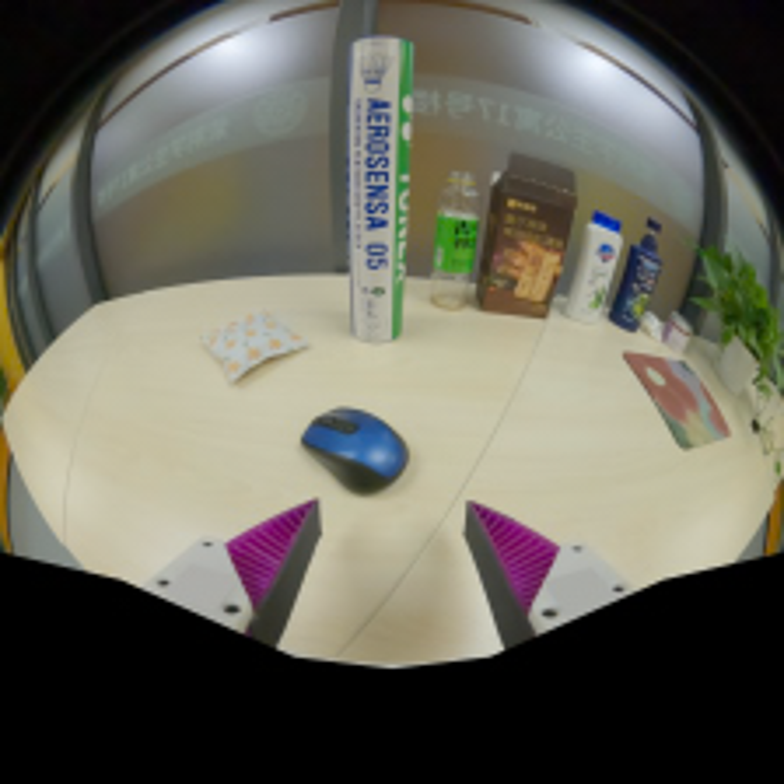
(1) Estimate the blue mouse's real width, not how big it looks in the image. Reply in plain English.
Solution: Just about 2.1 in.
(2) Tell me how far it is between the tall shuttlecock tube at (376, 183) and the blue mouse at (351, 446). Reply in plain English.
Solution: It's about 9.6 in.
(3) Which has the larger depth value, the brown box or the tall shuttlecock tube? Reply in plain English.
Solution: The brown box, it's more distant.
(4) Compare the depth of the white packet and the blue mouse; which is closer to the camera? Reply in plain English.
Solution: That would be the blue mouse.
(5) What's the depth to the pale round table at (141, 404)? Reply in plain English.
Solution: Looks like 11.3 in.
